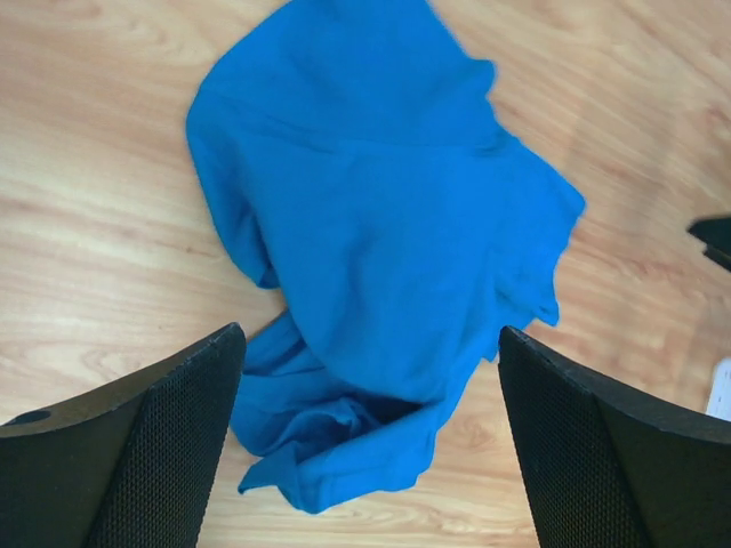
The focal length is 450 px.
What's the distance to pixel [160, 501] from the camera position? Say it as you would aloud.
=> nine centimetres
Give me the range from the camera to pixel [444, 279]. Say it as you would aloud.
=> thirty-one centimetres
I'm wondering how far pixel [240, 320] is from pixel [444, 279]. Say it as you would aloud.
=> fifteen centimetres
